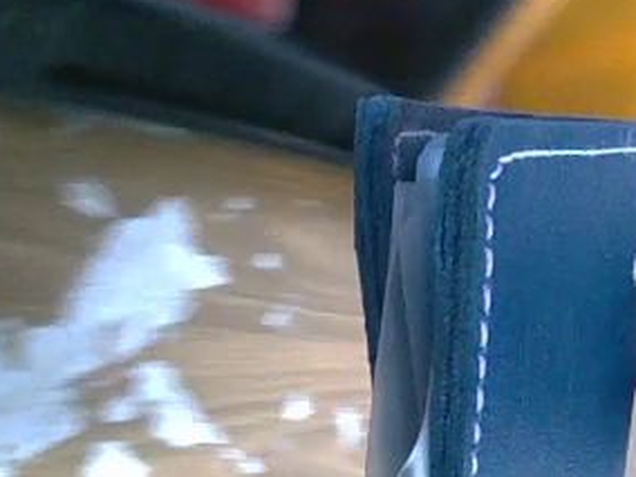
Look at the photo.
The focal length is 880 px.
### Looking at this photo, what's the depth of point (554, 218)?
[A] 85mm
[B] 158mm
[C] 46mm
A

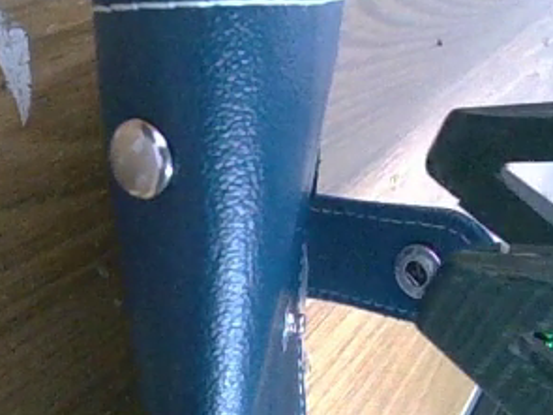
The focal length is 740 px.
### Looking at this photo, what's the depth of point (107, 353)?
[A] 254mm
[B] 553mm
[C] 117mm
C

